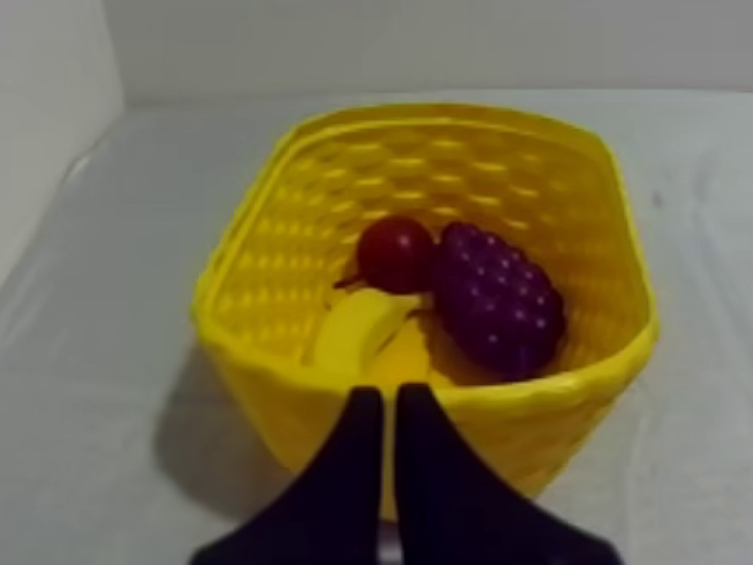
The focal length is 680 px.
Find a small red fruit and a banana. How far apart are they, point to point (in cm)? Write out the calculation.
Small red fruit: pixel (396, 253), depth ≈ 39.4 cm
Banana: pixel (363, 335), depth ≈ 36.5 cm
Difference across the image ≈ 4.8 cm
Depth difference = 39.4 − 36.5 = 2.9 cm
Straight-line distance = √(difference across the image² + depth difference²) = √(4.8² + 2.9²) = 5.6 cm
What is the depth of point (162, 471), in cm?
33.0
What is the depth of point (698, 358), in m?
0.35
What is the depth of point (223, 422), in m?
0.35
